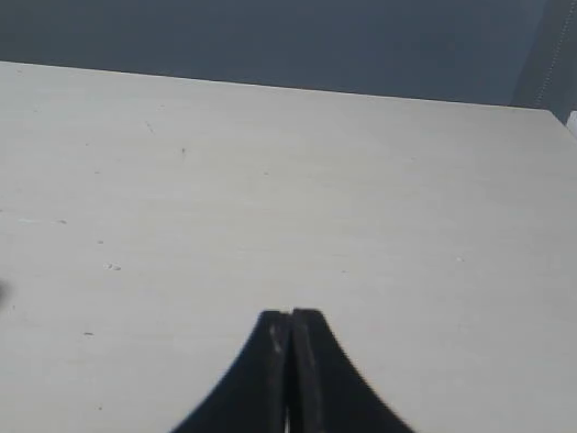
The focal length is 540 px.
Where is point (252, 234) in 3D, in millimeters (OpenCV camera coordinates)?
(-29, 14, 428)

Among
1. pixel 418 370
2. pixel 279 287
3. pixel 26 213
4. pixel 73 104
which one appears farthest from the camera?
pixel 73 104

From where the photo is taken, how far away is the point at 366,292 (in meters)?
0.39

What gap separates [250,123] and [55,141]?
0.631ft

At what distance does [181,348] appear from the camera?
33.2 centimetres

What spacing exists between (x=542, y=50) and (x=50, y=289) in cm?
82.7

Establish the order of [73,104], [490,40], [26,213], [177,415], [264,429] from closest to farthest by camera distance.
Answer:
[264,429] < [177,415] < [26,213] < [73,104] < [490,40]

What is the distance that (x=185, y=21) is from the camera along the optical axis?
81.3 cm

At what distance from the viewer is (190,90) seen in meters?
0.64

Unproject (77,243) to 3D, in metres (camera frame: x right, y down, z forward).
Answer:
(-0.154, 0.020, 0.400)

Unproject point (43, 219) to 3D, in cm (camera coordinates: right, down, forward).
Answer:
(-18.7, 0.2, 41.9)

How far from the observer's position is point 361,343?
13.72 inches

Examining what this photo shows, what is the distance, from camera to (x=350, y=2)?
81.0cm

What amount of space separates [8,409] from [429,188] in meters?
0.38

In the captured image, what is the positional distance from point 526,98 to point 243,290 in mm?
742

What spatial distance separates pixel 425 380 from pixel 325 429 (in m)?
0.28

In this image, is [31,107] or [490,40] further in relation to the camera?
[490,40]

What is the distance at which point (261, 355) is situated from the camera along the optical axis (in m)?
0.09

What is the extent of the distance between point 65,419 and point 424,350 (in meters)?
0.21

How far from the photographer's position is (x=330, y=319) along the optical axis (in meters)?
0.36

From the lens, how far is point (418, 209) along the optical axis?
0.48 metres

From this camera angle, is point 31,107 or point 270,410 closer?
point 270,410

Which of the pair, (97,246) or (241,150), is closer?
(97,246)
